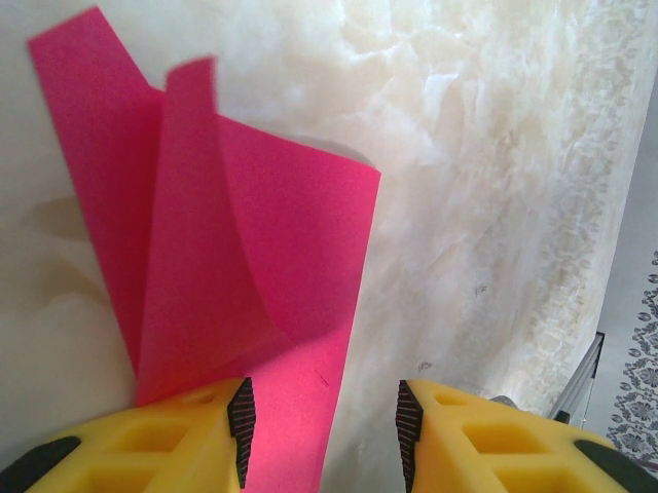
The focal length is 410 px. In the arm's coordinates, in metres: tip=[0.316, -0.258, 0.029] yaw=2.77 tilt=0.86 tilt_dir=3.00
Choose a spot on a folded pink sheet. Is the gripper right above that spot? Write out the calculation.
Folded pink sheet: at (288, 257)
Going straight down, the gripper lands at: (286, 375)
Offset right in the picture: about 0.002 m
Offset up in the picture: about 0.032 m
Picture right, in the arm's axes = (cos(yaw), sin(yaw)) = (cos(2.77), sin(2.77)) = (-0.932, 0.363)
Picture up, in the arm's axes = (-sin(yaw), cos(yaw)) = (-0.363, -0.932)
Move = offset right * picture right + offset up * picture up = 0.002 * (-0.932, 0.363) + 0.032 * (-0.363, -0.932) = (-0.013, -0.029) m
Target = tip + move = (0.316, -0.258) + (-0.013, -0.029) = (0.303, -0.287) m
Distance to move = sqrt((-0.013)^2 + (-0.029)^2) = 0.032 m
Lined up (within 0.02 m)? 0.032 >= 0.02, so no
